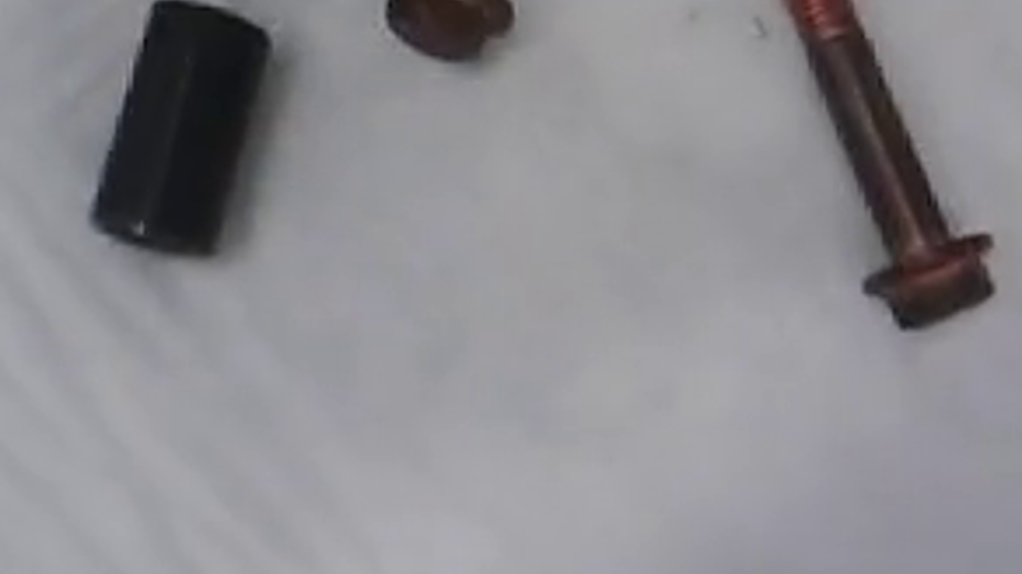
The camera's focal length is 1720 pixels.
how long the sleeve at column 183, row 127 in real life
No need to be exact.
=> about 0.03 metres
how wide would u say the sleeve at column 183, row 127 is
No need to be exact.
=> about 0.02 metres
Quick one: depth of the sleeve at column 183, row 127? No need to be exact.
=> about 0.24 metres
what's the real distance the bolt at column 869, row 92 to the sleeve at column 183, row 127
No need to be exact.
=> about 0.10 metres
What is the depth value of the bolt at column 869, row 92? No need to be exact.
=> about 0.26 metres
